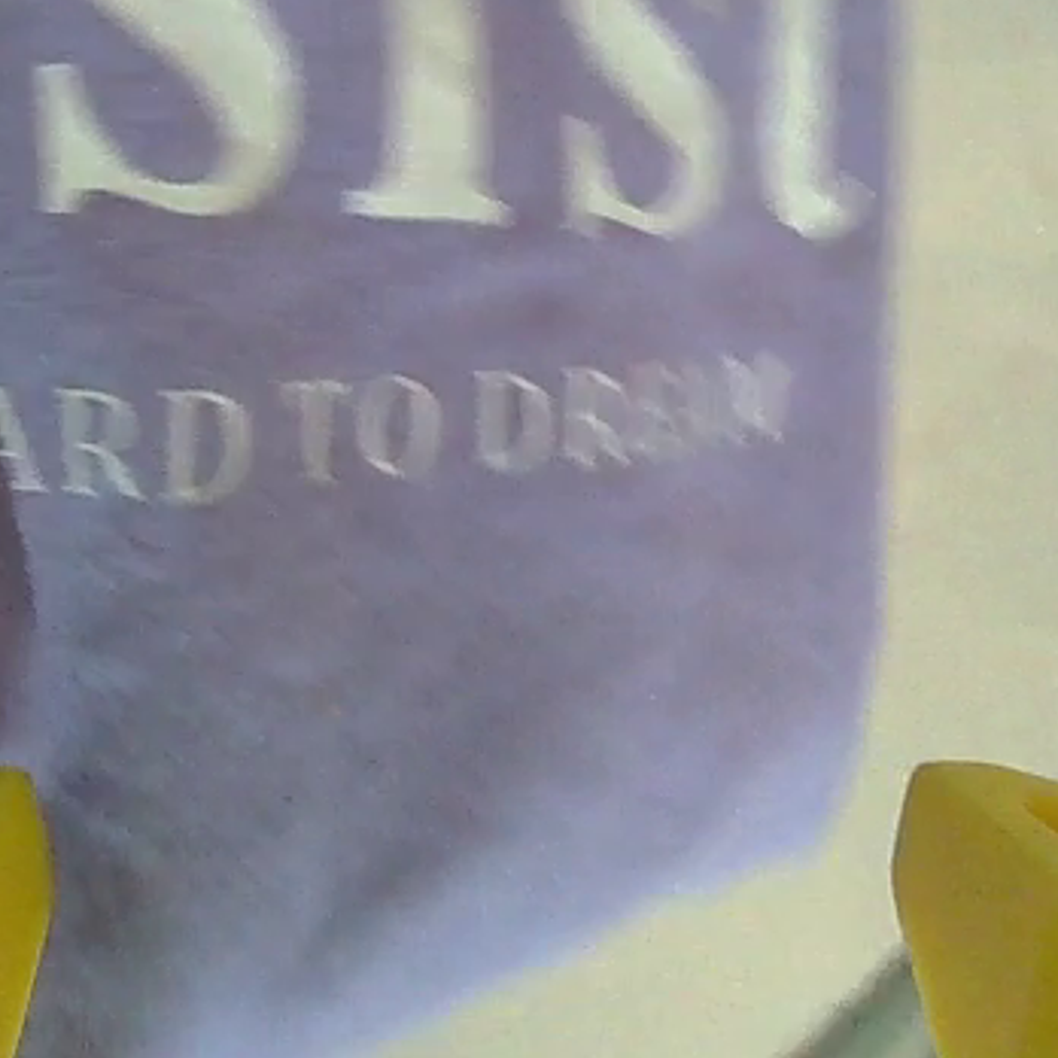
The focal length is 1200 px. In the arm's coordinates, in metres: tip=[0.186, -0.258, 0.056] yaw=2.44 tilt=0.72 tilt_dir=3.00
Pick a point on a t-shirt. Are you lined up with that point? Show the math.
T-shirt: at (183, 202)
Going straight down, the gripper lands at: (302, 723)
Gap right in the picture ≈ -0.009 m
Gap up in the picture ≈ 0.050 m
Picture right, in the arm's axes = (cos(yaw), sin(yaw)) = (cos(2.44), sin(2.44)) = (-0.764, 0.645)
Picture up, in the arm's axes = (-sin(yaw), cos(yaw)) = (-0.645, -0.764)
Move = gap right × picture right + gap up × picture up = -0.009 × (-0.764, 0.645) + 0.050 × (-0.645, -0.764) = (-0.025, -0.044) m
Target = tip + move = (0.186, -0.258) + (-0.025, -0.044) = (0.161, -0.302) m
Distance to move = √((-0.025)² + (-0.044)²) = 0.051 m
Lined up (within 0.02 m)? 0.051 ≥ 0.02, so no
